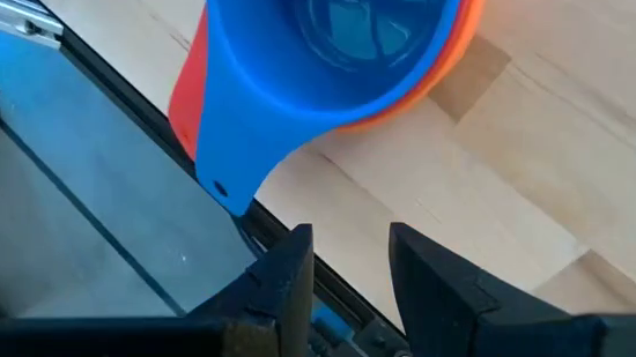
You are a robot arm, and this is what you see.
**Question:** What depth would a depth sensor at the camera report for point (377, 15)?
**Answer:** Point (377, 15) sits about 145 mm away.

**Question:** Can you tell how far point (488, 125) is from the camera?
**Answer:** The camera is 148 mm from point (488, 125).

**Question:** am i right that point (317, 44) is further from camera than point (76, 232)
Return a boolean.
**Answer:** False

